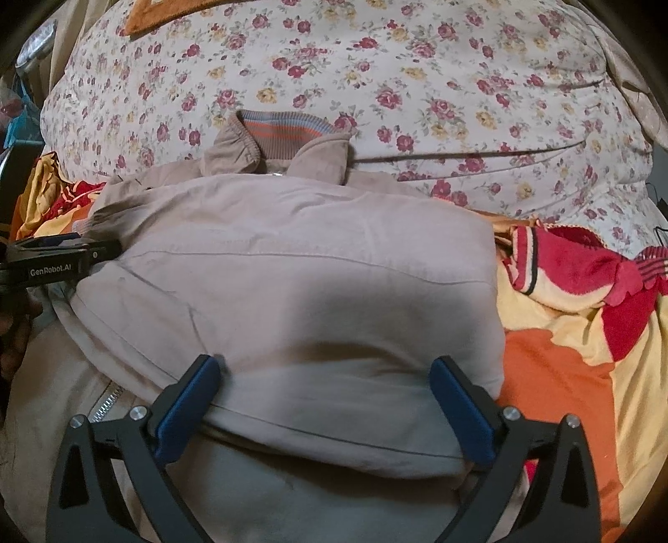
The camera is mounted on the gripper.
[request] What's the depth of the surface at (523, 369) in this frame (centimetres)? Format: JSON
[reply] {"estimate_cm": 11.7}
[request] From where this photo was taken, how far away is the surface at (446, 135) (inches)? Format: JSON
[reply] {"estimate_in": 8.7}
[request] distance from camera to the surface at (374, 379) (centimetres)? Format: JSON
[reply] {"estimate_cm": 10.0}
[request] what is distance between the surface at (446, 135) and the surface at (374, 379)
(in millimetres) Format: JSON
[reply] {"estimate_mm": 262}
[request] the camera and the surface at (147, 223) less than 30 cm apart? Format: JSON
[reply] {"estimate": true}
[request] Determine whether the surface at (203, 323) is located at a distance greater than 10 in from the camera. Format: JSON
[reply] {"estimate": false}
